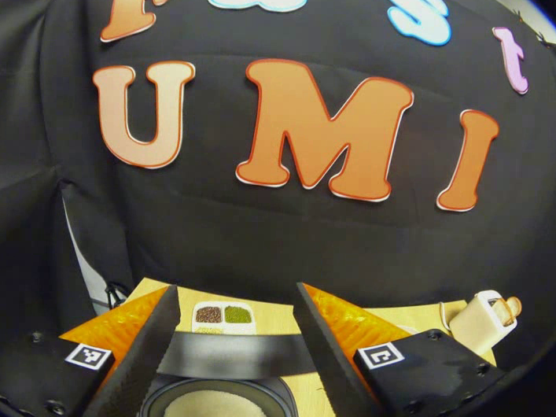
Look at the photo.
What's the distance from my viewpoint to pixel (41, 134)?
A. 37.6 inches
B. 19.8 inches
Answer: B
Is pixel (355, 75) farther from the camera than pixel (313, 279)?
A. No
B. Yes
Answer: A
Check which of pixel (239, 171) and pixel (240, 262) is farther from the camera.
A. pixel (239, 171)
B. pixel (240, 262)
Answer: B
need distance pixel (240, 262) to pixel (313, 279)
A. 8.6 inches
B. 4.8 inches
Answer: A
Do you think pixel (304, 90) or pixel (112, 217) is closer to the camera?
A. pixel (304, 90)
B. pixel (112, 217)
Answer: A
